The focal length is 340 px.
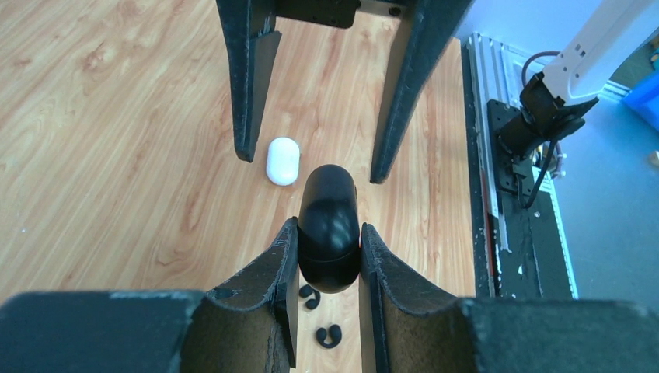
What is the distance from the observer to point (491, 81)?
2.202ft

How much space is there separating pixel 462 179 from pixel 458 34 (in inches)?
16.32

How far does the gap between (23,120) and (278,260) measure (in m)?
0.44

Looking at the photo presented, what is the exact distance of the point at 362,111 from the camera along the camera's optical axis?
0.53 meters

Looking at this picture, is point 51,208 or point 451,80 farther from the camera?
point 451,80

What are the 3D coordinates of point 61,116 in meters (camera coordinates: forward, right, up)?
(0.387, -0.319, 0.085)

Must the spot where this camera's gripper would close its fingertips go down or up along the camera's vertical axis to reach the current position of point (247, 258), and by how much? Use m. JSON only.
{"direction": "down", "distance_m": 0.058}

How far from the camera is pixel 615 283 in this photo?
19.83 inches

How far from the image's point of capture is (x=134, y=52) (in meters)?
0.46

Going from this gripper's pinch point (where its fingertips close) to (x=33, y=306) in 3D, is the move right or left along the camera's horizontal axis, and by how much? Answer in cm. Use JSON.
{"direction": "left", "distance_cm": 2.9}

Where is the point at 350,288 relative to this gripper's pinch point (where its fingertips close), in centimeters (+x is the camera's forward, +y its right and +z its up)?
(23.9, 1.9, -9.7)

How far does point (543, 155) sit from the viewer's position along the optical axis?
0.58 meters

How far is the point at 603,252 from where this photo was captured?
529mm

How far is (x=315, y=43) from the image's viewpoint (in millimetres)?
574

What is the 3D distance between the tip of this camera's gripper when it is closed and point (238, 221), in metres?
0.26

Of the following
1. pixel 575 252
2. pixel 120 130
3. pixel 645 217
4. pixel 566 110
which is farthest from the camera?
pixel 645 217

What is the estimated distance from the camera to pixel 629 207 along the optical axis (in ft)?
1.99

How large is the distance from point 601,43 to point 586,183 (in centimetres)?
31.0

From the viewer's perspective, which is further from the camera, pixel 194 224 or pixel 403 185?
pixel 403 185

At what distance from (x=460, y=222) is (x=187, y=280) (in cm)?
36.0

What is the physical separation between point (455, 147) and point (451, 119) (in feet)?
0.20

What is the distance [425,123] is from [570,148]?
0.31 m

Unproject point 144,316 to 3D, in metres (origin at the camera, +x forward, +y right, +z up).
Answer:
(0.033, -0.019, -0.012)

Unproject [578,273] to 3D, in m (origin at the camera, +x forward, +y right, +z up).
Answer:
(0.493, 0.360, -0.124)

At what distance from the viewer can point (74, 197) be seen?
350 mm

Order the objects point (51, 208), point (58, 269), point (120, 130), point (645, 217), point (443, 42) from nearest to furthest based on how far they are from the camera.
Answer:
point (443, 42) < point (58, 269) < point (51, 208) < point (120, 130) < point (645, 217)
